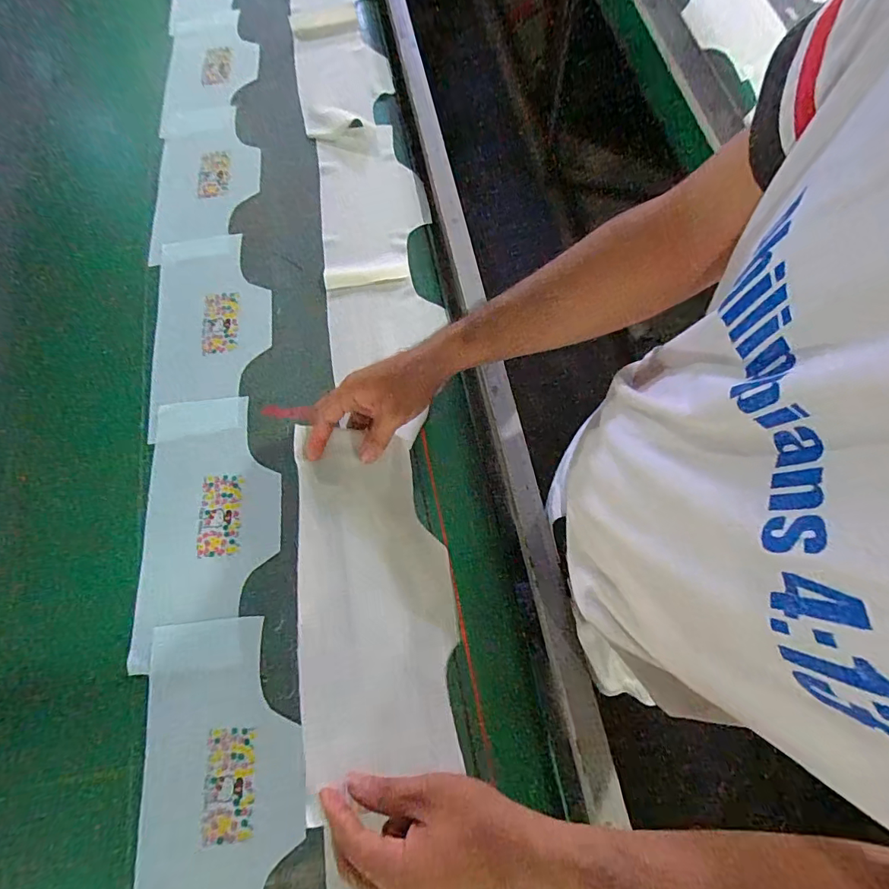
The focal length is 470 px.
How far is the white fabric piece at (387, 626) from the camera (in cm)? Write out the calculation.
Edge pixels: (298, 426), (314, 826)
Actual size: about 37.1 cm
Size in the image = sqrt((314 - 298)^2 + (826 - 426)^2) = 400 px
Depth = focal length * actual size / size in the image = 470 * 37.1 / 400 = 43.6 cm
